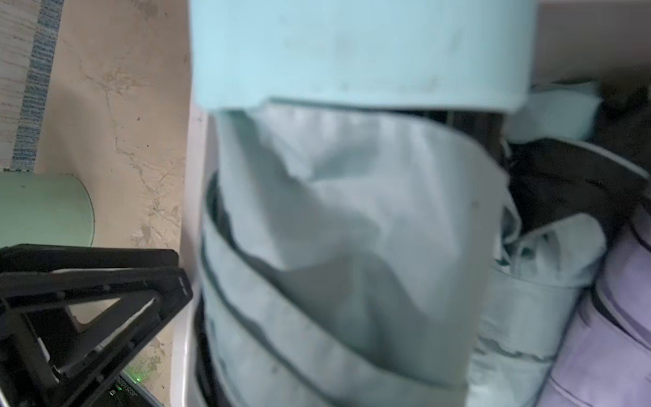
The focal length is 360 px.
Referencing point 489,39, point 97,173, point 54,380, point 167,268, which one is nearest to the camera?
point 489,39

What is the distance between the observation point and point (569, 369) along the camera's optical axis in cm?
14.9

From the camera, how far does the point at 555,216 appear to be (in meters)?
0.149

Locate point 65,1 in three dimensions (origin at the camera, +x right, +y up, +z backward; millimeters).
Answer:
(-317, 230, -463)

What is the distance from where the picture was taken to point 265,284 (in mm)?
59

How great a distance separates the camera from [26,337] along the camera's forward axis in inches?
5.07

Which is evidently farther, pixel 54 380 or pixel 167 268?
pixel 167 268

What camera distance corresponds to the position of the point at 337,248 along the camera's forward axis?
0.194ft

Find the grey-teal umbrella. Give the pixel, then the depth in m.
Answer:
[346, 249], 0.059 m

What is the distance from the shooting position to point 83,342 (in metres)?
0.155

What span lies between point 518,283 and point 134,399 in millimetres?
438

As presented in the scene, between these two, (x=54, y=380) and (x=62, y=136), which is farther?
(x=62, y=136)

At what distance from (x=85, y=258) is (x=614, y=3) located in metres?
0.227

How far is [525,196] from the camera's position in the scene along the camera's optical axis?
0.518 ft

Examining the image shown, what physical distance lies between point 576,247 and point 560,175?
29mm

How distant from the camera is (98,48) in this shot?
440 mm

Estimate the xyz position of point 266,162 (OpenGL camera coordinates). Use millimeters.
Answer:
(-10, 6, -61)

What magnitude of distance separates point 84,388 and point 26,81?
1.752ft
